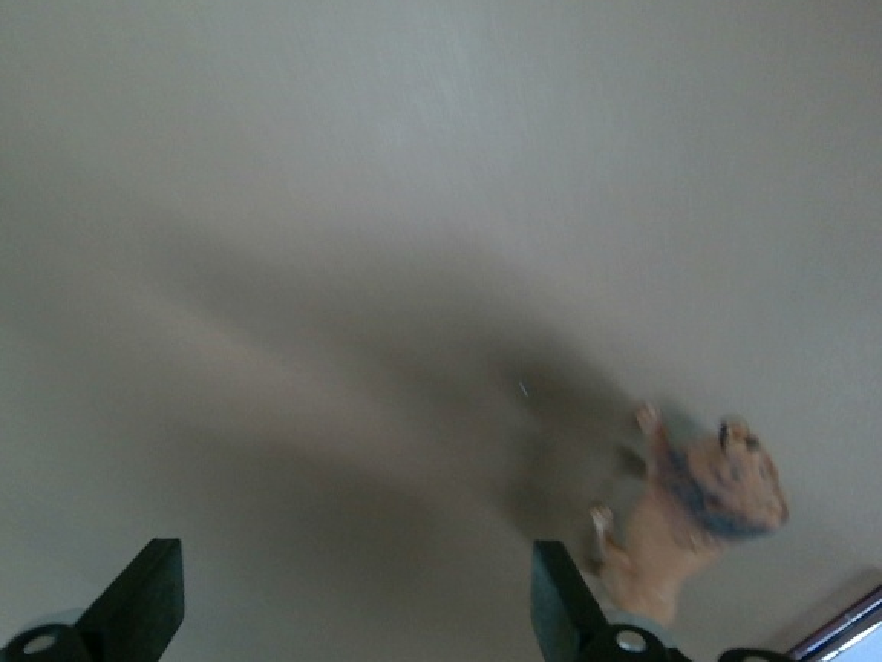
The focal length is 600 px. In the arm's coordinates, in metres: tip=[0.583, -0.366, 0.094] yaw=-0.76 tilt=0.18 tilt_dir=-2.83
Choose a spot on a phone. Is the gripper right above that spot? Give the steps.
Phone: pixel (849, 635)
Spot straight below the gripper: (393, 412)
Gap right in the picture ≈ 0.205 m
Gap up in the picture ≈ -0.102 m
Picture right, in the arm's axes = (cos(yaw), sin(yaw)) = (cos(-0.76), sin(-0.76)) = (0.725, -0.689)
Picture up, in the arm's axes = (-sin(yaw), cos(yaw)) = (0.689, 0.725)
Move = gap right * picture right + gap up * picture up = 0.205 * (0.725, -0.689) + (-0.102) * (0.689, 0.725) = (0.078, -0.215) m
New position = tip + move = (0.583, -0.366) + (0.078, -0.215) = (0.661, -0.581) m
Distance to move = sqrt(0.078^2 + (-0.215)^2) = 0.229 m
Lined up (within 0.02 m)? 0.229 >= 0.02, so no
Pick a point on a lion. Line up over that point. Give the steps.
Lion: pixel (699, 509)
Spot straight below the gripper: (393, 412)
Gap right in the picture ≈ 0.111 m
Gap up in the picture ≈ -0.012 m
Picture right, in the arm's axes = (cos(yaw), sin(yaw)) = (cos(-0.76), sin(-0.76)) = (0.725, -0.689)
Picture up, in the arm's axes = (-sin(yaw), cos(yaw)) = (0.689, 0.725)
Move = gap right * picture right + gap up * picture up = 0.111 * (0.725, -0.689) + (-0.012) * (0.689, 0.725) = (0.072, -0.085) m
New position = tip + move = (0.583, -0.366) + (0.072, -0.085) = (0.655, -0.451) m
Distance to move = sqrt(0.072^2 + (-0.085)^2) = 0.111 m
Already lined up (within 0.02 m)? 0.111 >= 0.02, so no
